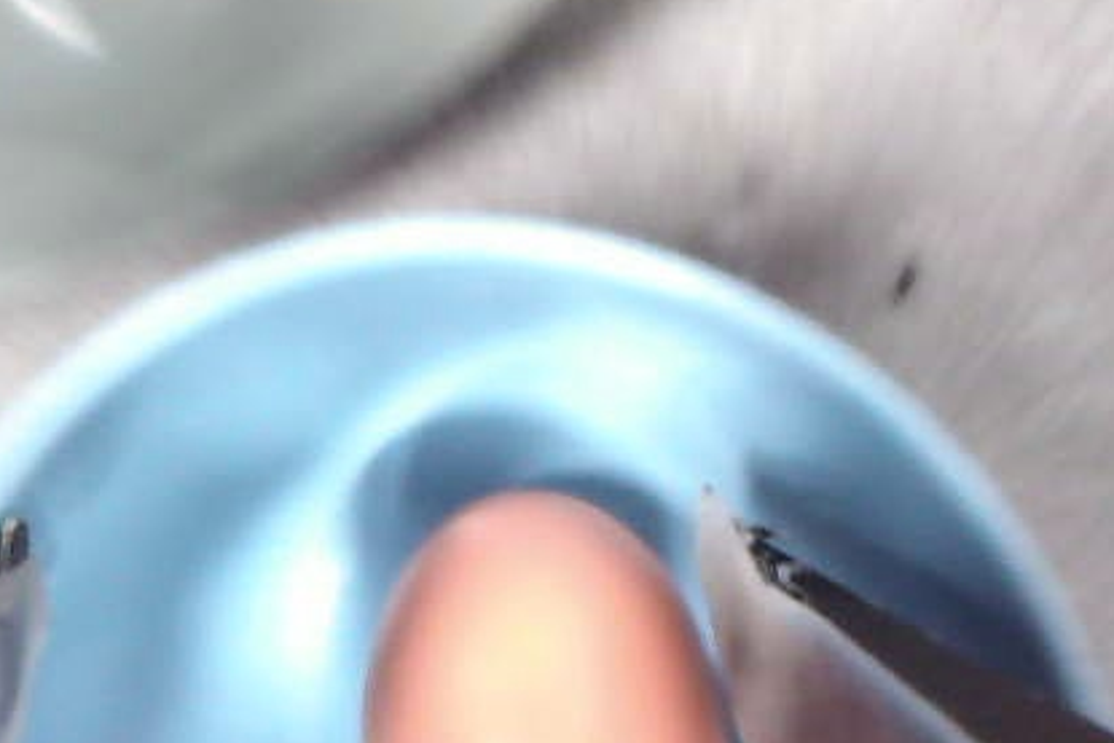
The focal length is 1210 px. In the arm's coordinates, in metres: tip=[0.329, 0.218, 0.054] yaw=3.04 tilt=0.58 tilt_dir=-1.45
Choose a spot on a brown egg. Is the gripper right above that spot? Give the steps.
Brown egg: pixel (554, 712)
Where the gripper would land: (398, 555)
Error right in the image ≈ 0.020 m
Error up in the image ≈ -0.016 m
Image right, in the arm's axes = (cos(yaw), sin(yaw)) = (cos(3.04), sin(3.04)) = (-0.995, 0.101)
Image up, in the arm's axes = (-sin(yaw), cos(yaw)) = (-0.101, -0.995)
Move = error right × image right + error up × image up = 0.020 × (-0.995, 0.101) + (-0.016) × (-0.101, -0.995) = (-0.018, 0.018) m
Target = tip + move = (0.329, 0.218) + (-0.018, 0.018) = (0.311, 0.236) m
Length of the move = √((-0.018)² + 0.018²) = 0.025 m
Lined up (within 0.02 m)? 0.025 ≥ 0.02, so no
